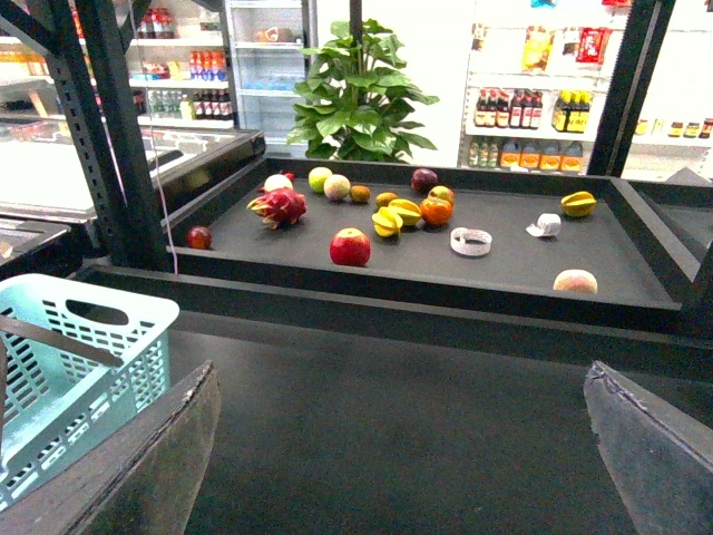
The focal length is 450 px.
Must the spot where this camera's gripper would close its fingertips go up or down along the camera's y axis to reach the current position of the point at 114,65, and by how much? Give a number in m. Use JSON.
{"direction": "up", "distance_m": 0.384}

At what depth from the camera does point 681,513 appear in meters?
0.073

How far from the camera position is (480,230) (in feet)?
3.905

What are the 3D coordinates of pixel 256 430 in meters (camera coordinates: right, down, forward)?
(-0.144, 0.226, 0.634)

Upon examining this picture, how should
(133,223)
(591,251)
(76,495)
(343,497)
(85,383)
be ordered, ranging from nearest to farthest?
(76,495) → (85,383) → (343,497) → (133,223) → (591,251)

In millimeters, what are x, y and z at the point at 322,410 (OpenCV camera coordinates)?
(-52, 206, 664)

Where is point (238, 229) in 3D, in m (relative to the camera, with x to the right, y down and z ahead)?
(-0.324, -0.120, 1.216)

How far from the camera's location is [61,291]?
1.952 ft

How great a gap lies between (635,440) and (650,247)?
44.32 inches

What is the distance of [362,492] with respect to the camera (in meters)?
0.553

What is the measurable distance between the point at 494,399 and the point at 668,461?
2.102ft

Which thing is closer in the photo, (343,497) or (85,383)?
(85,383)

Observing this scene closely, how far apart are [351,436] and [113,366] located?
32.2 cm

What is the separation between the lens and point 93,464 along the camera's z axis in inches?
2.71

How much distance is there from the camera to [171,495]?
0.079 metres

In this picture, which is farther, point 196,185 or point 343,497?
point 196,185

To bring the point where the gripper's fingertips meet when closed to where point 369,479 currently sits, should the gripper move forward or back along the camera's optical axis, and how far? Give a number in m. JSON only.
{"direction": "forward", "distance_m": 0.467}

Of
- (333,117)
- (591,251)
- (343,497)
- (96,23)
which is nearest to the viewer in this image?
(343,497)

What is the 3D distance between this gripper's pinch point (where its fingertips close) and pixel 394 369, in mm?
651

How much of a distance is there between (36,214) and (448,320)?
2.884 ft

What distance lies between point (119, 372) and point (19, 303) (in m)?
0.234

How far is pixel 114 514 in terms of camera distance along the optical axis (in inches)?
2.56

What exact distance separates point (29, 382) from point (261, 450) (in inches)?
12.06

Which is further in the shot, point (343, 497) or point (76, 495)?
point (343, 497)

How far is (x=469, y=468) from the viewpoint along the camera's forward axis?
0.577 m

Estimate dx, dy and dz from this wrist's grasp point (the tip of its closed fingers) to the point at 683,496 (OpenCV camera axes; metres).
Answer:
(0.045, 0.014, -0.028)

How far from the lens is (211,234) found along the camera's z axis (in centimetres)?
117.8
